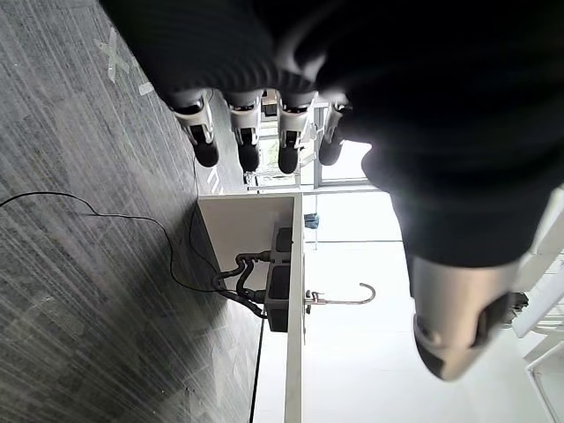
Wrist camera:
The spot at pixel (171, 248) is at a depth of 1.44 m.
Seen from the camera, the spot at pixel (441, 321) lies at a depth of 0.07 m.
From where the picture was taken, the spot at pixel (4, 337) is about 0.66 m away.
